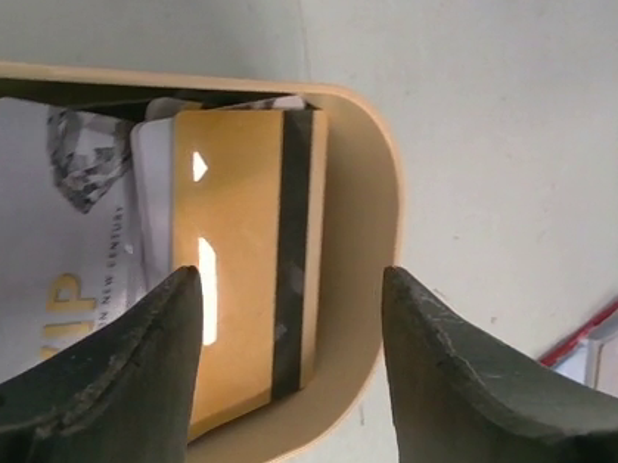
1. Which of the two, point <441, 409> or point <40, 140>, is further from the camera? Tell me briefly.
Point <40, 140> is the more distant one.
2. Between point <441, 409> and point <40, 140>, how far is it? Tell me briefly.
That's roughly 9.2 centimetres.
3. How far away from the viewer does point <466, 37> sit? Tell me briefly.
Close to 27.2 centimetres.
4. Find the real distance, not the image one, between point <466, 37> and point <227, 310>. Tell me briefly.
Around 17.3 centimetres, point to point.
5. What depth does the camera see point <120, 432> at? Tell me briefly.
Somewhere near 8.0 centimetres.
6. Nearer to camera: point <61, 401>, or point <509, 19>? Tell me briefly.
Point <61, 401> is nearer.
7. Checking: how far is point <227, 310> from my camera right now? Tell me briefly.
Its depth is about 16.8 centimetres.
